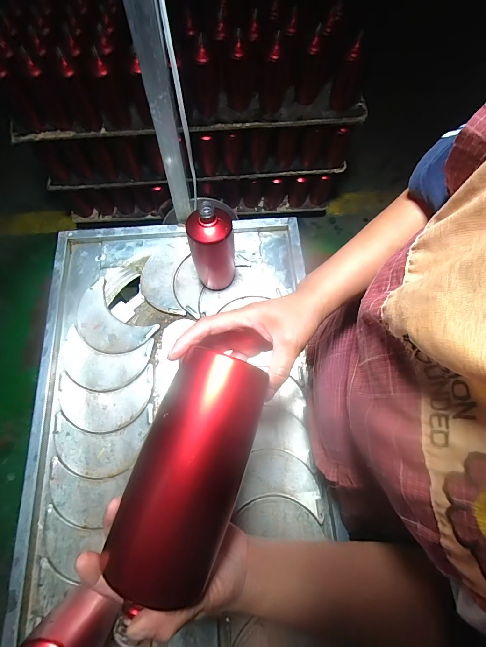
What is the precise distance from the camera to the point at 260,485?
54.6 cm

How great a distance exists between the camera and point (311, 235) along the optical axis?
4.875 feet

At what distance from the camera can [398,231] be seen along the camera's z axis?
319 mm

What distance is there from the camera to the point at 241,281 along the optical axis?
0.671 metres

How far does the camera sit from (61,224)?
4.950 feet

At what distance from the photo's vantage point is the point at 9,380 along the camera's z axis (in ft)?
4.278

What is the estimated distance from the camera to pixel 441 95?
1094 millimetres

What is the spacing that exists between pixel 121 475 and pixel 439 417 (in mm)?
529

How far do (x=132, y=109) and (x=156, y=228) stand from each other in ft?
1.911

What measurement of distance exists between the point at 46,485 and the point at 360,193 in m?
1.656

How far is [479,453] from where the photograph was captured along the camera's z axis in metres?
0.176

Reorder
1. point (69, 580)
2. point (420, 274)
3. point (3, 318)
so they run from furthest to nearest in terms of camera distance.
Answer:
point (3, 318) → point (69, 580) → point (420, 274)

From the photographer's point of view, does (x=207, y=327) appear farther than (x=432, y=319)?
Yes

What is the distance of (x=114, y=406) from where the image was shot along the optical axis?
582 millimetres

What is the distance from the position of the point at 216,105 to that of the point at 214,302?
2.658 feet

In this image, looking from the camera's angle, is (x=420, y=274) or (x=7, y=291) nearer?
(x=420, y=274)

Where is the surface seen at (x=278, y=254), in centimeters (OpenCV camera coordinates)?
(8.3, -16.2, 72.1)

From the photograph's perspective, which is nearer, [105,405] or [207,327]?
[207,327]

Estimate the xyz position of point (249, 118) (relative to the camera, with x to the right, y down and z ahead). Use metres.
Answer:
(0.024, -0.731, 1.095)

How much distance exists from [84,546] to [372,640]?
455 mm

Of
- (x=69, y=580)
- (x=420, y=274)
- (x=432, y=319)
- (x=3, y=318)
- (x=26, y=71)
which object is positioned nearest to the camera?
(x=432, y=319)

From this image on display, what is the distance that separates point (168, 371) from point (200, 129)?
0.863 meters

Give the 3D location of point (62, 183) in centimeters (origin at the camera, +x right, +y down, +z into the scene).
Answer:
(-71.3, -55.4, 121.8)
